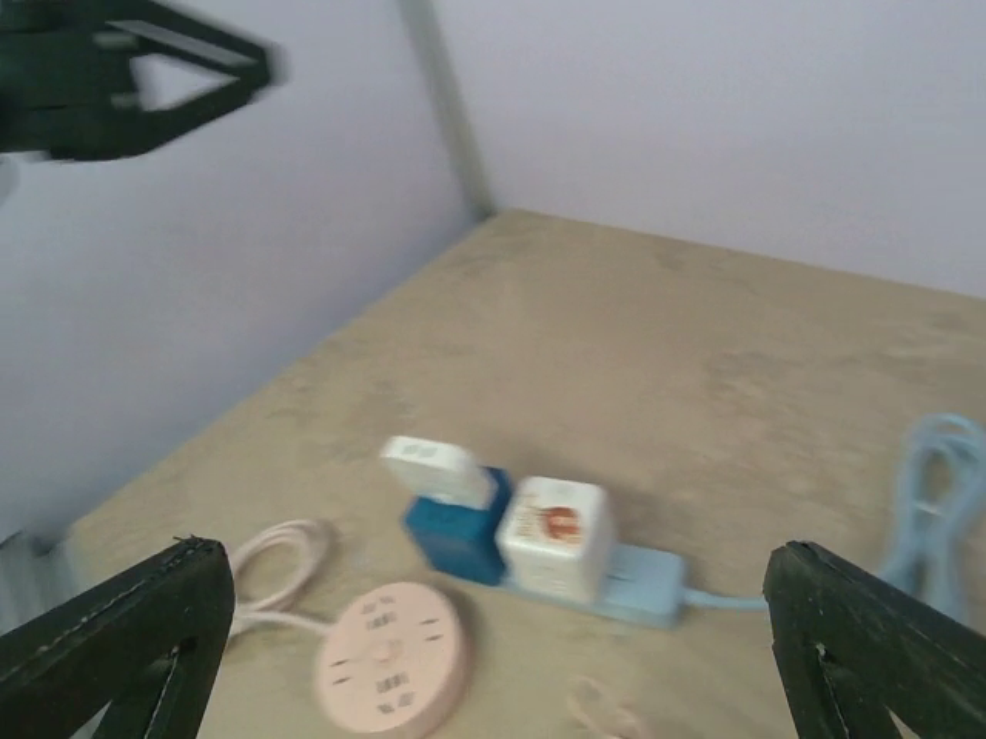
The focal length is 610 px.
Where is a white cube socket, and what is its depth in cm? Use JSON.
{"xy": [556, 535], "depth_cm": 36.4}
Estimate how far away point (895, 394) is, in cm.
47.4
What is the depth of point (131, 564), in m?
0.570
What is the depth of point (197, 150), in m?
0.660
